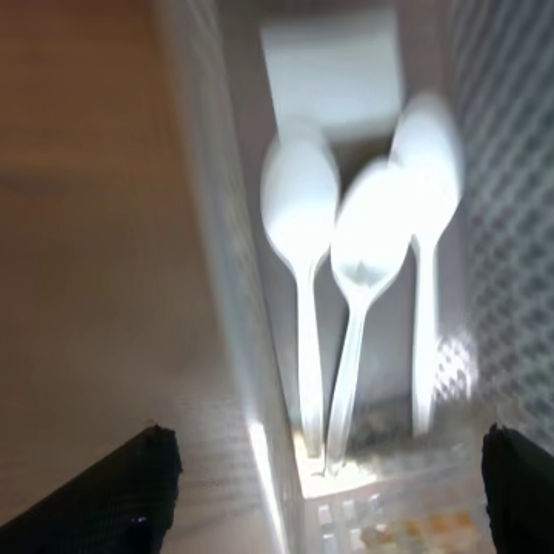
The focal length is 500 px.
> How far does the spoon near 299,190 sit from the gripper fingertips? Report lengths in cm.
17.2 cm
